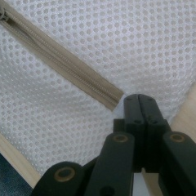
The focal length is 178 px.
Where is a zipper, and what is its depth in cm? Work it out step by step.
Pixel: (63, 64)
Opposite edges: (37, 54), (50, 37)
Size in the image = √((50 − 37)² + (54 − 37)²) = 21 px
Physical size ≈ 1.3 cm
Depth = focal length × physical size ÷ size in the image = 178 × 1.3 ÷ 21 = 11.0 cm
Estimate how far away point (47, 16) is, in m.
0.11
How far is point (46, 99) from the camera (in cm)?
11.3
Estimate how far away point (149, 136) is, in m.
0.07
